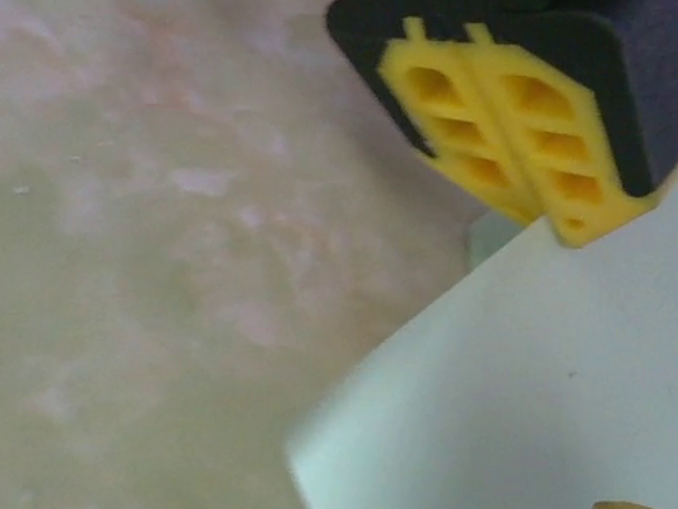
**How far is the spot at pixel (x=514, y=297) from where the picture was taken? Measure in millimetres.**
120

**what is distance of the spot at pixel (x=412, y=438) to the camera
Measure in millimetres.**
105

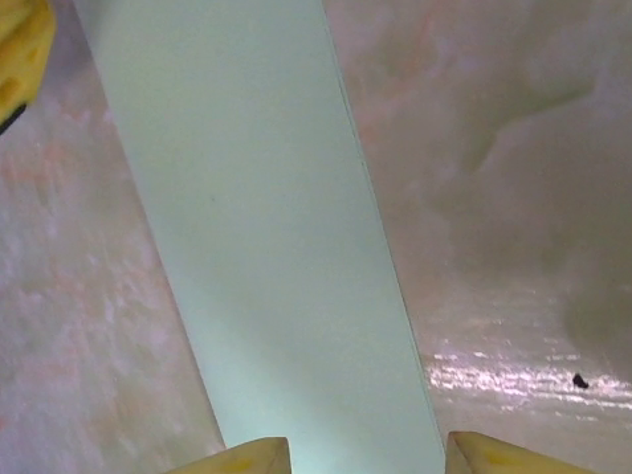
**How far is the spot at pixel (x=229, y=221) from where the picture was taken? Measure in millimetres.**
168

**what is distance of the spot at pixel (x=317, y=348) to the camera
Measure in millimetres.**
155

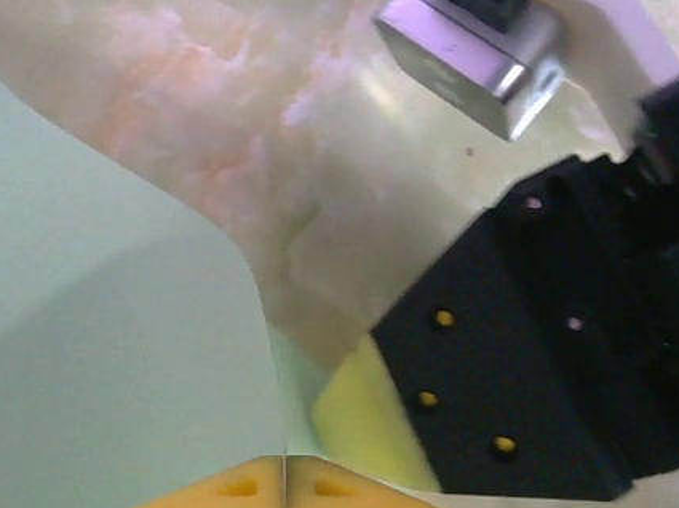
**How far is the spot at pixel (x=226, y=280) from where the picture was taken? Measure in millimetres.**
165

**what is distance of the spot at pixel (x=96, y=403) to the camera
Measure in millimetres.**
139

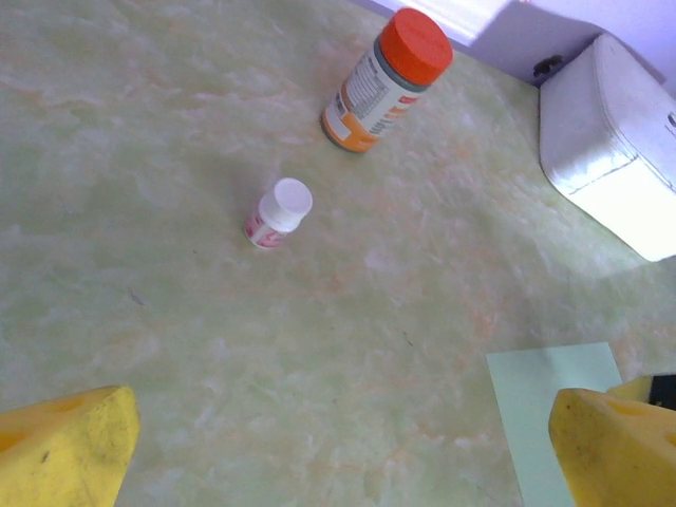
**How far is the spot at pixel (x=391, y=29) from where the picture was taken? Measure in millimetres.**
274

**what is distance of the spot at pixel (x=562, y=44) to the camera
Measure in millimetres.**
568

